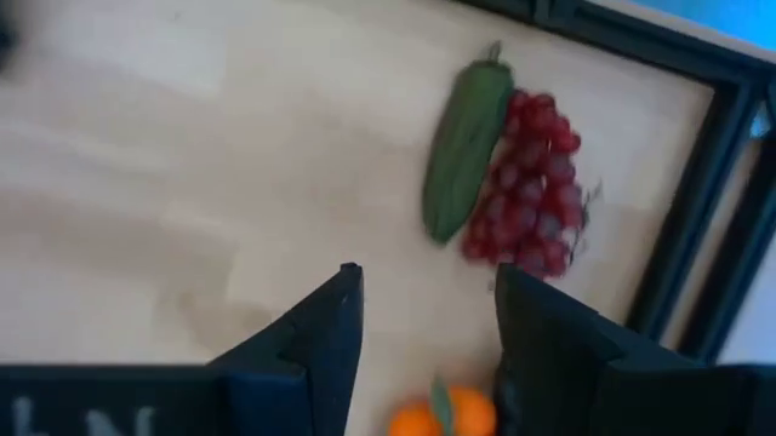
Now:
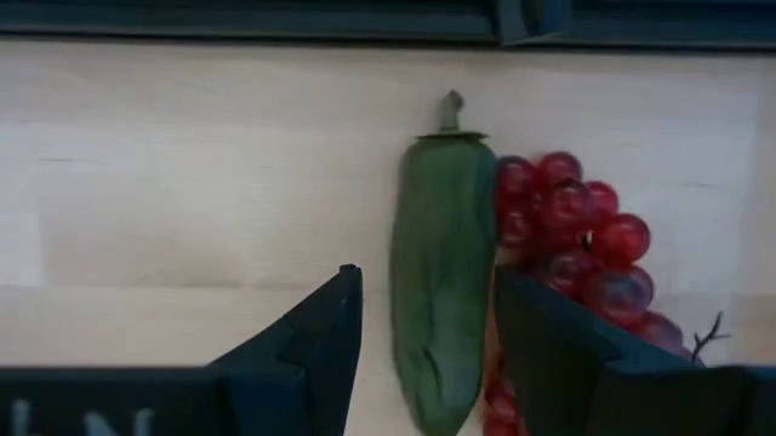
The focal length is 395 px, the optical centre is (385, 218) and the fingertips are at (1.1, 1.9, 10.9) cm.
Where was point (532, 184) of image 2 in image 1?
[528, 104]
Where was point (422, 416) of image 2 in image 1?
[436, 223]
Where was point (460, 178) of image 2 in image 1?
[492, 89]
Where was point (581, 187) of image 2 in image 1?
[553, 111]
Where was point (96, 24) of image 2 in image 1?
out of view
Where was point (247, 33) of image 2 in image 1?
out of view
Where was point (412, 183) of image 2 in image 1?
[466, 87]
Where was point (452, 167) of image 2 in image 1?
[492, 81]
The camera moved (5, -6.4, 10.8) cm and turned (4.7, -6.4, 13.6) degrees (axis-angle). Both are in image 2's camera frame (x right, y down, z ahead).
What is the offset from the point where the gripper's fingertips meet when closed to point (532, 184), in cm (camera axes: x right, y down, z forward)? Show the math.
Same point in image 1: (528, 104)
Lens distortion: small
Corrected for the turn = (528, 104) rotated by (-4.7, 6.4, -13.6) degrees = (547, 98)
Disparity in y = 98 - 184 = -86 px
Pixels from centre = 98 - 218 = -120 px
Depth = (focal length * move down - pixels from centre * move ahead) / disparity = (395 * (-6.4) - (-120) * 10.8) / (-86) = (-2528 - (-1296)) / (-86) = -1232 / (-86) = 14.3 cm
Right of the camera = (x - centre x) * depth / focal length = (532 - 385) * 14.3 / 395 = 5.3 cm
Down from the camera = (y - centre y) * depth / focal length = (184 - 218) * 14.3 / 395 = -1.2 cm
From the fingertips = (right, down, depth) - fingertips = (5.3, -1.2, 14.3) - (1.1, 1.9, 10.9) = (4.2, -3.1, 3.4) cm
Between the fingers? no
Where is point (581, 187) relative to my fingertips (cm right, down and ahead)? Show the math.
Same point in image 1: (553, 111)
Lens distortion: small
Corrected for the turn = (553, 111) rotated by (-4.7, 6.4, -13.6) degrees = (575, 98)
Disparity in y = 98 - 187 = -89 px
Pixels from centre = 98 - 218 = -120 px
Depth = (focal length * move down - pixels from centre * move ahead) / disparity = (395 * (-6.4) - (-120) * 10.8) / (-89) = (-2528 - (-1296)) / (-89) = -1232 / (-89) = 13.8 cm
Right of the camera = (x - centre x) * depth / focal length = (581 - 385) * 13.8 / 395 = 6.8 cm
Down from the camera = (y - centre y) * depth / focal length = (187 - 218) * 13.8 / 395 = -1.1 cm
From the fingertips = (right, down, depth) - fingertips = (6.8, -1.1, 13.8) - (1.1, 1.9, 10.9) = (5.7, -3.0, 2.9) cm
Between the fingers? no
